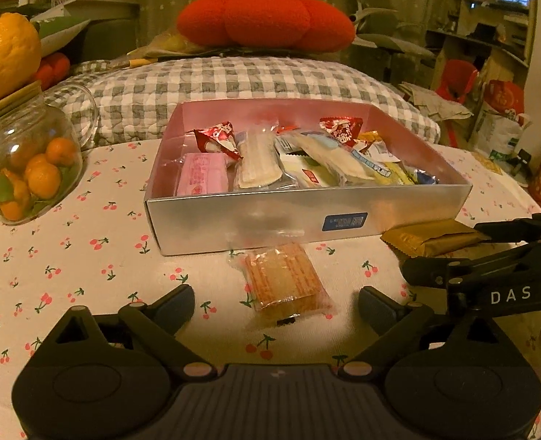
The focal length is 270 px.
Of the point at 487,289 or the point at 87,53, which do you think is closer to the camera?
the point at 487,289

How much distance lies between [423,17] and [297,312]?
2.442m

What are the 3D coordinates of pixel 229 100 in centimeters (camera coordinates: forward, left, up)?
(29.8, 4.9, 14.1)

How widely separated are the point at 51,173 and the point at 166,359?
25.5 centimetres

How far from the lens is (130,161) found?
0.886 ft

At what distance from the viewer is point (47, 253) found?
6.62 inches

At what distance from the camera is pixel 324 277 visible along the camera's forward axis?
166 millimetres

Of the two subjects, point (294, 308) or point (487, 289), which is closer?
point (487, 289)

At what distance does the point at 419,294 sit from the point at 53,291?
25.5cm

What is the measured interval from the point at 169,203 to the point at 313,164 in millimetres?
131

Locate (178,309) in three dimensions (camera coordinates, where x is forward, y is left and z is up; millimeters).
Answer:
(119, 44, -42)

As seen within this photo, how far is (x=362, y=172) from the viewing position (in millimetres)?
193

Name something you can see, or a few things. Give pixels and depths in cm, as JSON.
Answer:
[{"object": "cherry-print cloth", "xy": [78, 256], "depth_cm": 17.0}, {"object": "silver box", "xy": [243, 223], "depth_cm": 16.6}, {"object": "blue label", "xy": [345, 221], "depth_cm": 17.9}]

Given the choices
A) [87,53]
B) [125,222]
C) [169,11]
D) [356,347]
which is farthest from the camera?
[169,11]

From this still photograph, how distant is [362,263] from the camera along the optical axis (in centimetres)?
17.5

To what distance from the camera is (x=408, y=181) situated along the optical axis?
220 mm

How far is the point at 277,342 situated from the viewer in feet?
0.439

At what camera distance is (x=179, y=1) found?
1.335 meters
